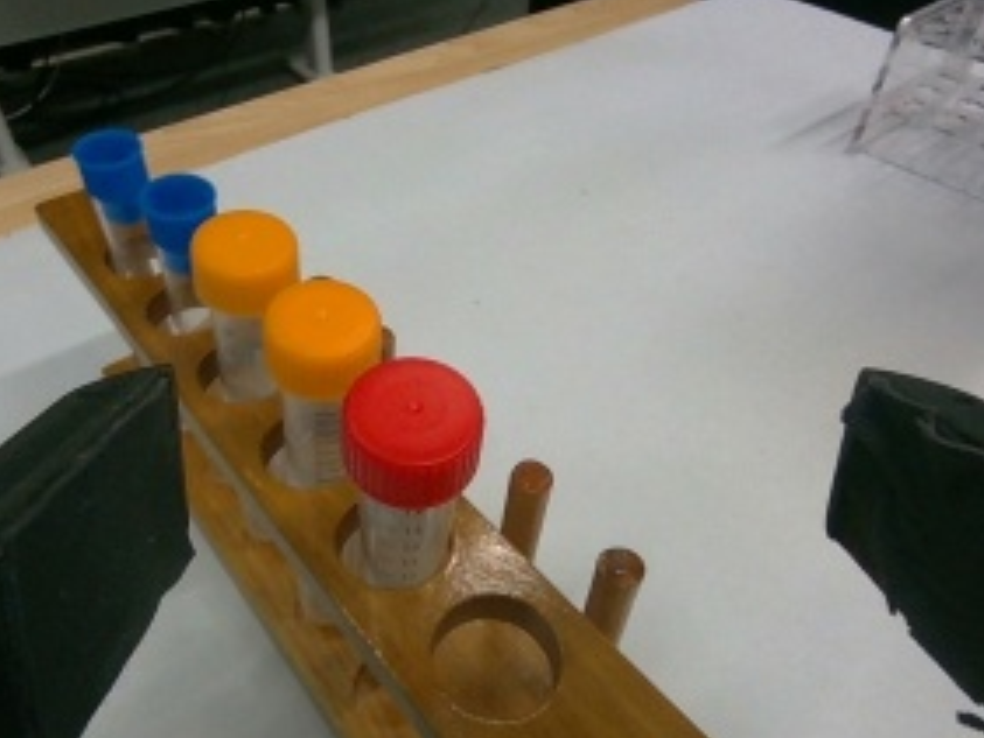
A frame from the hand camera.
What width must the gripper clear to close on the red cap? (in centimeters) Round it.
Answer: 2 cm
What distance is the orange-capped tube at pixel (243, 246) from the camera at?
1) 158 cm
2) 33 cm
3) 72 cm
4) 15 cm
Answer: 4
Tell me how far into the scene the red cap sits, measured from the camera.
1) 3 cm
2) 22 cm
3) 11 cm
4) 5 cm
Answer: 3
